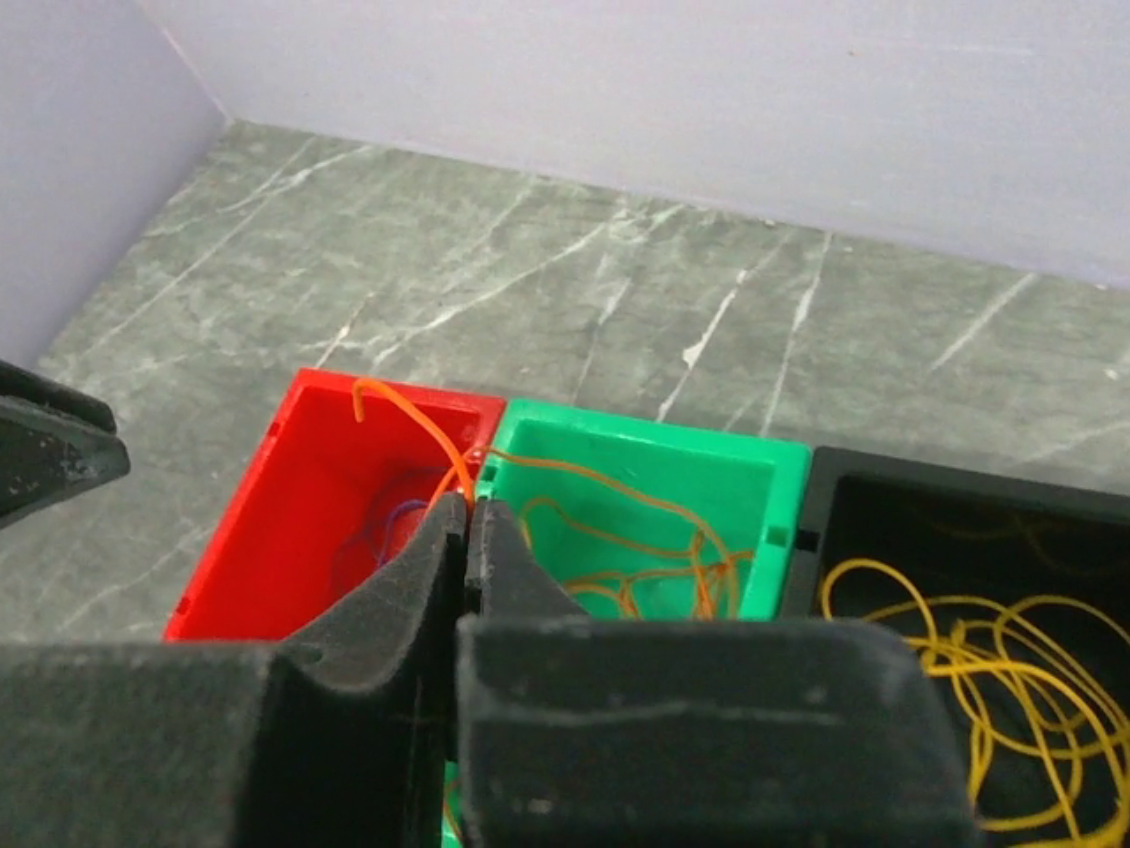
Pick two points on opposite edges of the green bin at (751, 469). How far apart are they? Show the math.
Real size ≈ 11.4 cm
Opposite edges: (484, 496), (789, 544)
Size in pixels = √((789 − 484)² + (544 − 496)²) = 309 px
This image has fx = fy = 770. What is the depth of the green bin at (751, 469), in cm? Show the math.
Depth = focal length × real size / size in pixels = 770 × 11.4 / 309 = 28.4 cm
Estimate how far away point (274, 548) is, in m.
0.369
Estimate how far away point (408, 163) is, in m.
0.558
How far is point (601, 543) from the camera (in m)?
0.355
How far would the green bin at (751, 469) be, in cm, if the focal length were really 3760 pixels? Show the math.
Depth = focal length × real size / size in pixels = 3760 × 11.4 / 309 = 138.7 cm
